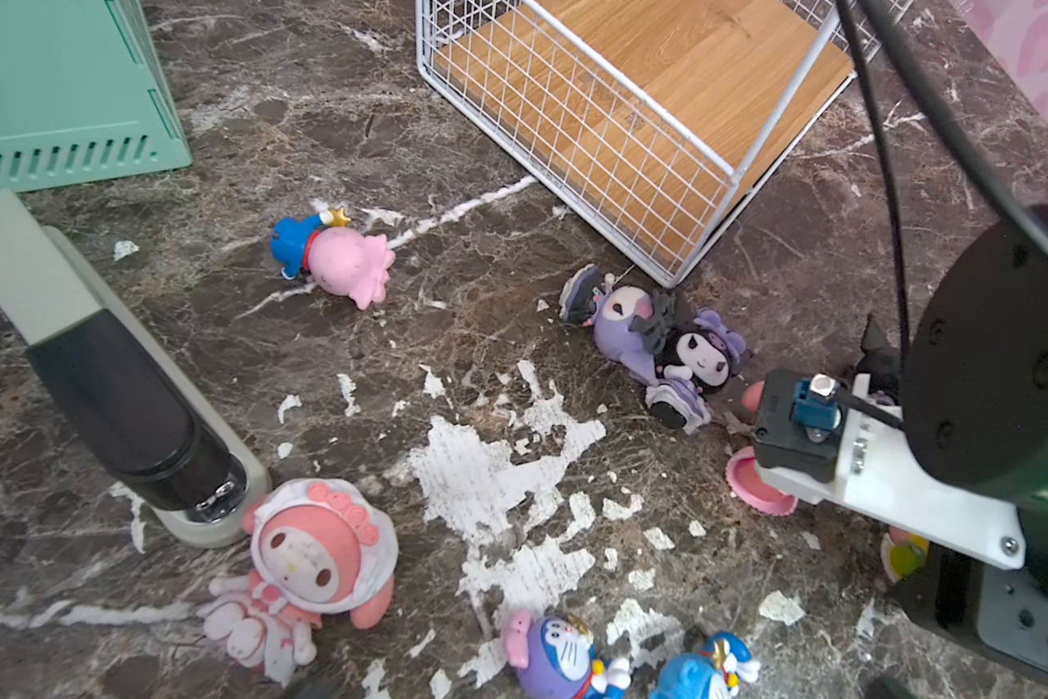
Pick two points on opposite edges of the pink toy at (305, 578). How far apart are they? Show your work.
Physical size: about 4.9 cm
Endpoints: (250, 549), (379, 619)
Apparent size = sqrt((379 - 250)^2 + (619 - 549)^2) = 147 px
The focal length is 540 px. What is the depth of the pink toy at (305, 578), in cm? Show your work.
Depth = focal length * physical size / apparent size = 540 * 4.9 / 147 = 18.0 cm
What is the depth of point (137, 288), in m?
0.238
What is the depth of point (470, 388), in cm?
26.2
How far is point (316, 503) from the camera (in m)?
0.193
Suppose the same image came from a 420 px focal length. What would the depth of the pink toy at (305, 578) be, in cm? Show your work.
Depth = focal length * physical size / apparent size = 420 * 4.9 / 147 = 14.0 cm
